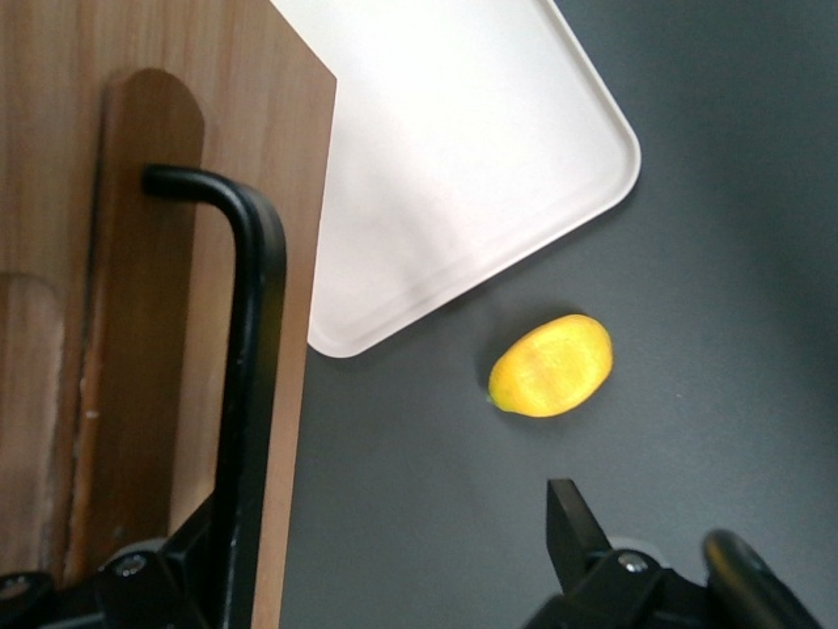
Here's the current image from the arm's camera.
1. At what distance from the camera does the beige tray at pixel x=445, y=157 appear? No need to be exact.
About 36 centimetres.
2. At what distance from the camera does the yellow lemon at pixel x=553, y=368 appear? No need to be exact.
About 31 centimetres.
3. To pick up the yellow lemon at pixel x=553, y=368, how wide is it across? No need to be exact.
roughly 5 centimetres
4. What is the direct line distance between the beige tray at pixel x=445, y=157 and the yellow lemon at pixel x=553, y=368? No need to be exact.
16 centimetres
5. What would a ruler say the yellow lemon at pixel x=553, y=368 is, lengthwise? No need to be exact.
8 centimetres.
